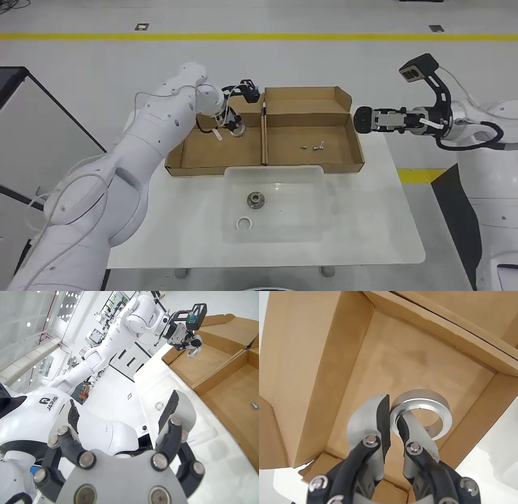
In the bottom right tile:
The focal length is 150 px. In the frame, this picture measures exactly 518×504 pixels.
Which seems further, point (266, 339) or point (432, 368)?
point (266, 339)

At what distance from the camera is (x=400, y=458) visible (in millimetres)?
286

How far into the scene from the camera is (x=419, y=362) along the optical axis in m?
0.232

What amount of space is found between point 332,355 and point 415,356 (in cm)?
11.8

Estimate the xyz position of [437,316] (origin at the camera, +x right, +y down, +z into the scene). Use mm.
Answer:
(50, -82, 155)

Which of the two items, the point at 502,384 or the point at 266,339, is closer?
the point at 502,384

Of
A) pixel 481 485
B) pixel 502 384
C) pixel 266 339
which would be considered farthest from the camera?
pixel 266 339

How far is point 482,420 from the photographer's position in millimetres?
197

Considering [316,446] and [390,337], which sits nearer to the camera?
[390,337]

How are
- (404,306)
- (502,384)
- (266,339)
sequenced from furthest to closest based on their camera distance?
(266,339), (502,384), (404,306)

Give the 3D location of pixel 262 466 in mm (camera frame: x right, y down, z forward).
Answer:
(-228, 124, 254)

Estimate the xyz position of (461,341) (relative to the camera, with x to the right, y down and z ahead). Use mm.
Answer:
(84, -65, 173)

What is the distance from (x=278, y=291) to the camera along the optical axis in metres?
0.305

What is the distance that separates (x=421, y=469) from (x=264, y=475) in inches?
81.83

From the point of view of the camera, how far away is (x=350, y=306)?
186 mm

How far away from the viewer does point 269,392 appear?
38.2 cm

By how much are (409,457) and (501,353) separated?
14.9 centimetres

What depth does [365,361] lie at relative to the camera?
0.248 meters

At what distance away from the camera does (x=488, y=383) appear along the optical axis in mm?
220

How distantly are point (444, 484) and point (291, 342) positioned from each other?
325mm

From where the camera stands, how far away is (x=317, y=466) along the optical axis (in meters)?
0.285

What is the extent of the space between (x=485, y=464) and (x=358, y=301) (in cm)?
33.5

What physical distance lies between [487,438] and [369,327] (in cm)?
26.7
